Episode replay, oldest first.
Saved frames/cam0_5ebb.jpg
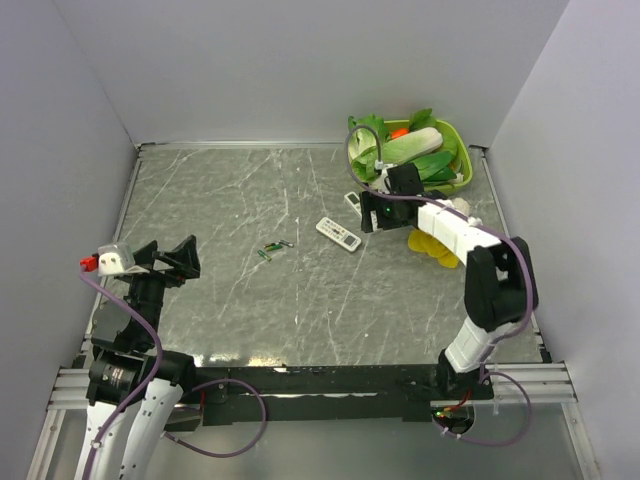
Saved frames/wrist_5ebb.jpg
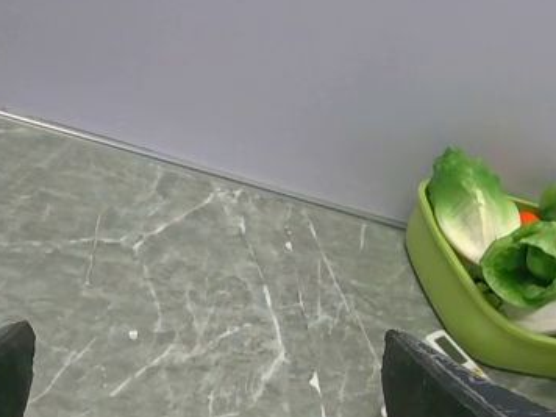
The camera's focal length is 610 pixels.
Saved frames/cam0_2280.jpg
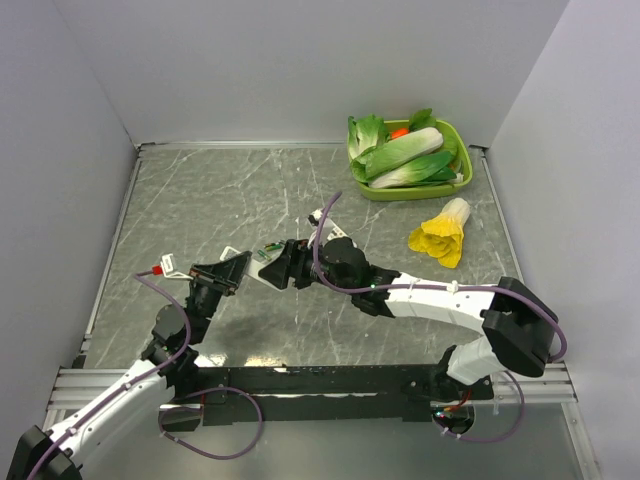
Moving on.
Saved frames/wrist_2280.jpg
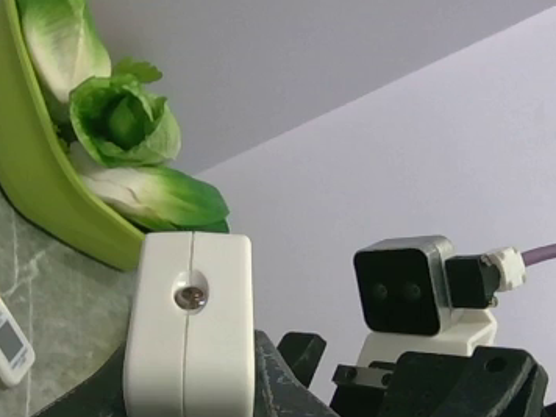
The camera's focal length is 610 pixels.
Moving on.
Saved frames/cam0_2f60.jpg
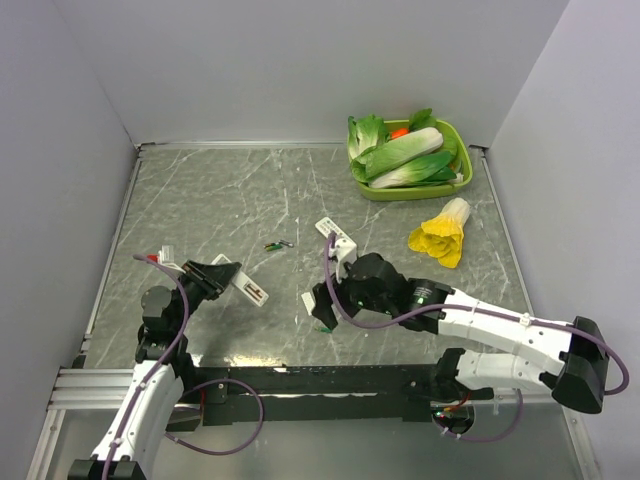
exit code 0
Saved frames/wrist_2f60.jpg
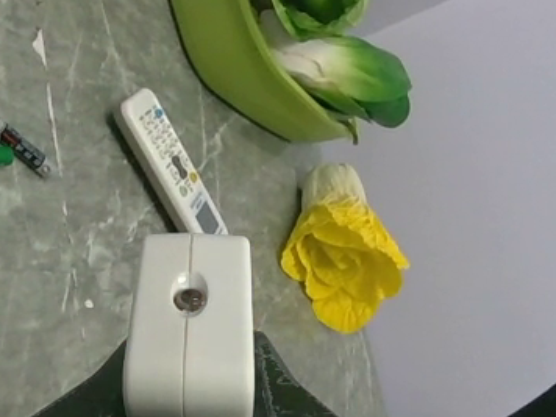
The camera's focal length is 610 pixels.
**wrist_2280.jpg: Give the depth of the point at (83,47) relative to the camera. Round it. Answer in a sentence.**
Looking through the camera, the point at (83,47) is about 0.58 m away.

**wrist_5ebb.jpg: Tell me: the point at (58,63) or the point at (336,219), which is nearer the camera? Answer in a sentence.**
Of the two, the point at (58,63) and the point at (336,219), the one nearest the camera is the point at (58,63).

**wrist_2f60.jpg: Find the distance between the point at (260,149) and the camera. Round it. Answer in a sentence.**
From the look of it, the point at (260,149) is 0.69 m from the camera.

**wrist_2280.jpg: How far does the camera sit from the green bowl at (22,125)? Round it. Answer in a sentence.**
Along the camera's viewing axis, the green bowl at (22,125) is 0.54 m out.

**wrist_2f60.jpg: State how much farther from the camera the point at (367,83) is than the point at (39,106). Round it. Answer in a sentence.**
The depth of the point at (367,83) minus the depth of the point at (39,106) comes out to 0.30 m.

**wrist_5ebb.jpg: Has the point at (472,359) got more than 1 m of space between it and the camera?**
nope

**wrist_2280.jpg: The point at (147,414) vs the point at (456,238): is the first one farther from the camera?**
nope

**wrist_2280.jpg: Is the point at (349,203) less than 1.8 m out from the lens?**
yep

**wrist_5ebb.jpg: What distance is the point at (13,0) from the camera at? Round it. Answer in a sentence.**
From the look of it, the point at (13,0) is 0.63 m from the camera.

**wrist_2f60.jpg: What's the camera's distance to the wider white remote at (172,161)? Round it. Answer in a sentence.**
Seen from the camera, the wider white remote at (172,161) lies at a depth of 0.44 m.

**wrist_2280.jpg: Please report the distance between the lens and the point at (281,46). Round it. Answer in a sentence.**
Measured from the camera, the point at (281,46) is 0.88 m away.

